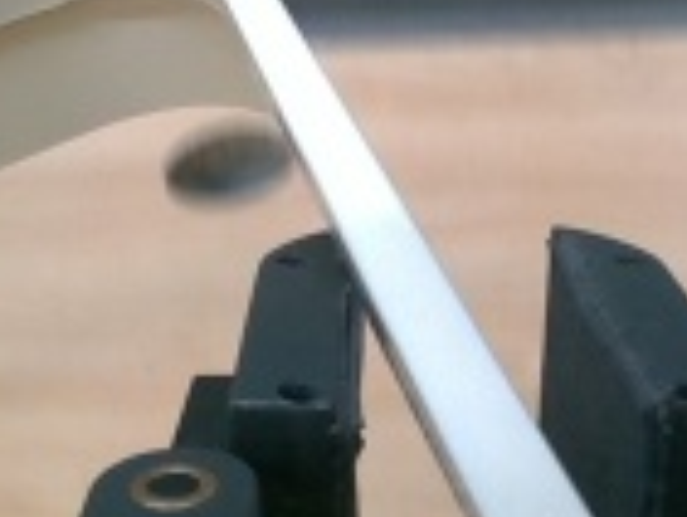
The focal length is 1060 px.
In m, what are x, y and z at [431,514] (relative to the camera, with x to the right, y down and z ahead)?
(0.022, 0.063, 0.259)

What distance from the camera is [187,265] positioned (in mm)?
348

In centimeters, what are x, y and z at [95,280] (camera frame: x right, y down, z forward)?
(-8.1, 0.7, 34.9)

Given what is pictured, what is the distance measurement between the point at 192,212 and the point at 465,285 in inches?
4.13

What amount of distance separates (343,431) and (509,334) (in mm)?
232

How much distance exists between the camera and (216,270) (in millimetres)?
343

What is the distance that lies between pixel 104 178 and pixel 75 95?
0.223 metres

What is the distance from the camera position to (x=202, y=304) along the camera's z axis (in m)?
0.331

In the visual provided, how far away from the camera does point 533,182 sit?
0.353 metres

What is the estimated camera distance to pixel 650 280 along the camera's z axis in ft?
0.301

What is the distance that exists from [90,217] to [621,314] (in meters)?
0.312

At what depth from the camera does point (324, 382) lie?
77 millimetres

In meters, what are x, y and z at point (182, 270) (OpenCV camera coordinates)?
(-0.052, 0.004, 0.345)

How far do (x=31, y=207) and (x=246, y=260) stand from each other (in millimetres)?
93

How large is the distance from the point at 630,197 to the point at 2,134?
0.729 ft

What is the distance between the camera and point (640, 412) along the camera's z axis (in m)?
0.075

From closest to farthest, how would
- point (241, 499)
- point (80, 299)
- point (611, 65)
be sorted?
1. point (241, 499)
2. point (80, 299)
3. point (611, 65)

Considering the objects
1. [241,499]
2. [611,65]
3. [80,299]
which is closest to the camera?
[241,499]

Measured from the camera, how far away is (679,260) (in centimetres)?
31.4

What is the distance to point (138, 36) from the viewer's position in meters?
0.173

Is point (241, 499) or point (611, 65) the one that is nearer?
point (241, 499)
